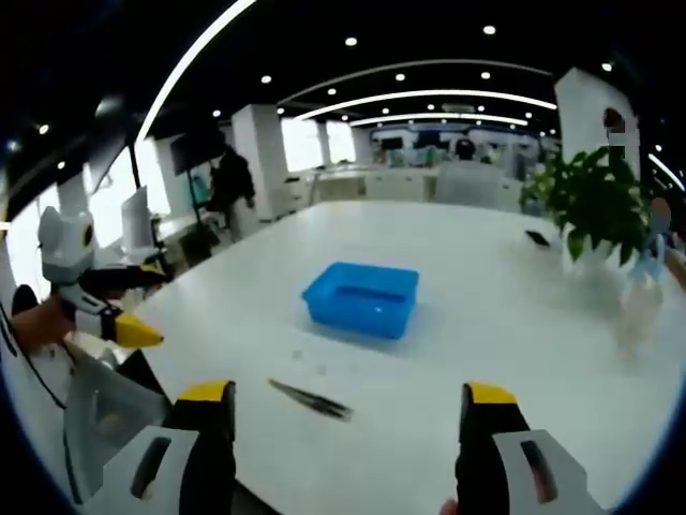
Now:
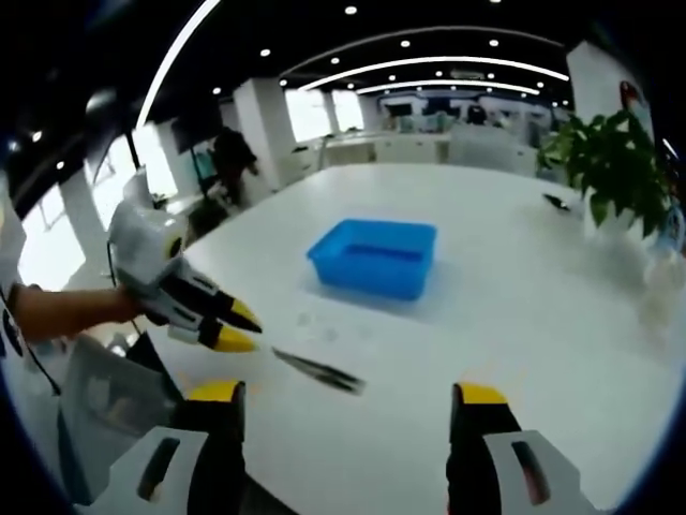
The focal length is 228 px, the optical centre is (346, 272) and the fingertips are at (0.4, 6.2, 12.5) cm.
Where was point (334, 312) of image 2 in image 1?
[326, 349]
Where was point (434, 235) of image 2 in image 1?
[417, 279]
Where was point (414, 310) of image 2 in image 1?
[398, 347]
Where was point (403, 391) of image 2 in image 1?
[388, 417]
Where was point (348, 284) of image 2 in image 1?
[338, 324]
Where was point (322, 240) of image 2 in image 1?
[314, 282]
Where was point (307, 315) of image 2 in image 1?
[300, 351]
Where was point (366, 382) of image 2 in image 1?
[353, 410]
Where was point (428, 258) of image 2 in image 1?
[410, 300]
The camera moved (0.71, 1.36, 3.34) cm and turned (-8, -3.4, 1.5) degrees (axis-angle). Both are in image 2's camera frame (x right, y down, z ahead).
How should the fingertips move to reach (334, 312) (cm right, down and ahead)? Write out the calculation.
In image 1: (326, 349)
Lens distortion: small
Corrected for the turn = (326, 349) rotated by (8, 3.4, -1.5) degrees = (342, 315)
Parallax in x = 342 − 334 = 8 px, too small to triangulate
Depth ≈ 30.1 cm
Right of the camera = (x − centre x) × depth ÷ focal length = (334 − 346) × 30.1 ÷ 228 = -1.6 cm
Down from the camera = (y − centre y) × depth ÷ focal length = (312 − 272) × 30.1 ÷ 228 = 5.3 cm
Offset = (right, down, depth) − fingertips = (-1.6, 5.3, 30.1) − (0.4, 6.2, 12.5) = (-2.0, -0.9, 17.6) cm
Would the fingertips close on that exact spot? no
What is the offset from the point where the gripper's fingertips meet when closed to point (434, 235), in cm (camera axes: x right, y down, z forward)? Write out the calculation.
In image 1: (417, 279)
Lens distortion: too large to triangulate
Depth ≈ 31.1 cm
Right of the camera ≈ 12.9 cm
Down from the camera ≈ -5.4 cm
Offset = (right, down, depth) − fingertips = (12.9, -5.4, 31.1) − (0.4, 6.2, 12.5) = (12.5, -11.6, 18.6) cm
Would the fingertips close on that exact spot? no
